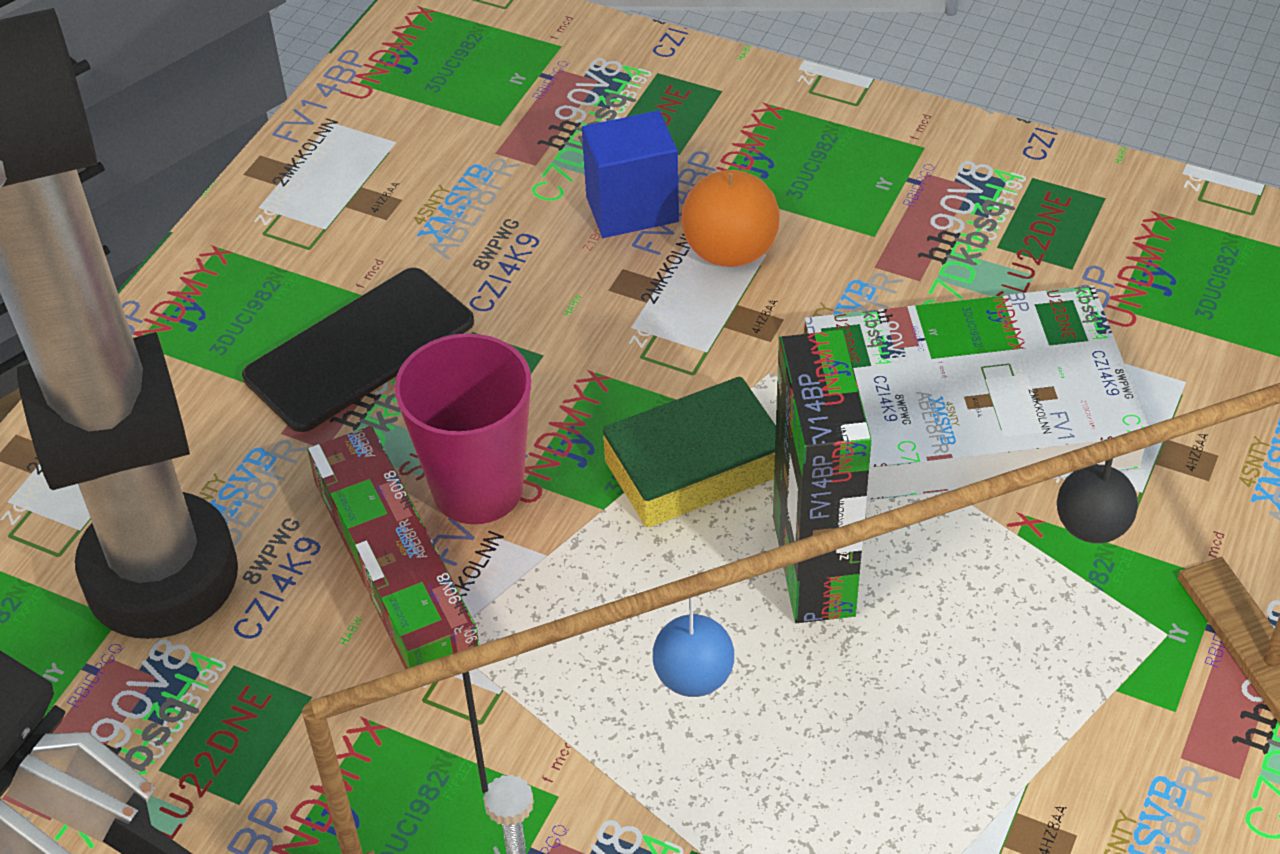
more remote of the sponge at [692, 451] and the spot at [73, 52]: spot at [73, 52]
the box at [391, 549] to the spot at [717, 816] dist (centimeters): 26
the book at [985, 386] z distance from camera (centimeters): 133
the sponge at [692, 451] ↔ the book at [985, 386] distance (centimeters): 20
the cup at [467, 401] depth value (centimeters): 132
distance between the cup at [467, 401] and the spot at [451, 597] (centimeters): 15
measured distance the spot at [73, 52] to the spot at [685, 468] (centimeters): 100
